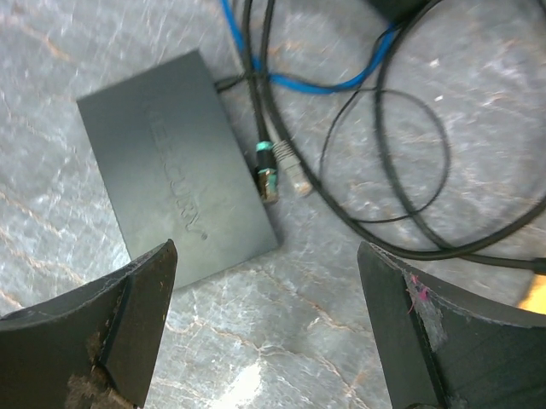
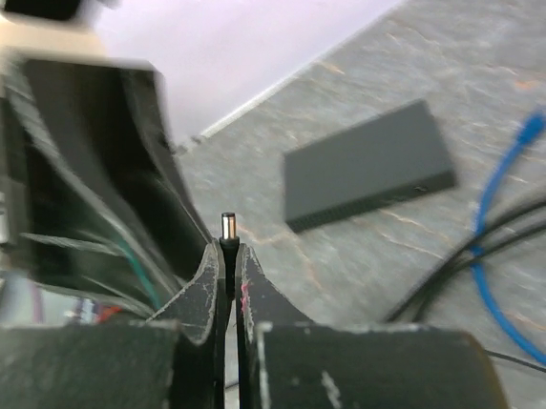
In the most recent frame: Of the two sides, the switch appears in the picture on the right.
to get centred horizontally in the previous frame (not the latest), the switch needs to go right.
